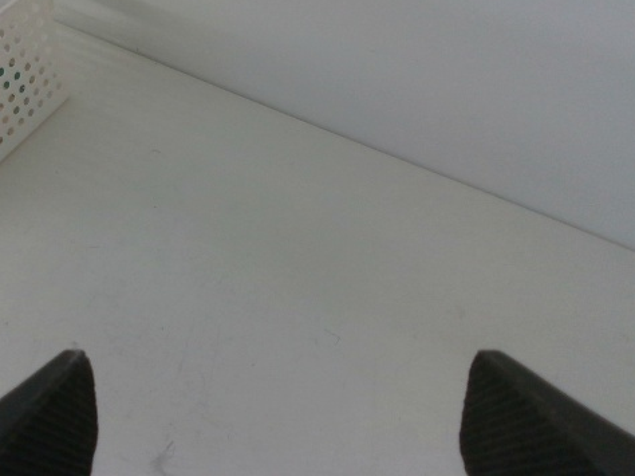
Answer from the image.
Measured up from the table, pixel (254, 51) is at 60 millimeters.
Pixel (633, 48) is 195 millimeters above the table.
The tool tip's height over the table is 354 millimeters.
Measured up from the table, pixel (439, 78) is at 110 millimeters.
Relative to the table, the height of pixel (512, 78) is 136 millimeters.
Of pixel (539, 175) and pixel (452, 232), pixel (452, 232) is lower.
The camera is 469 millimeters above the table.
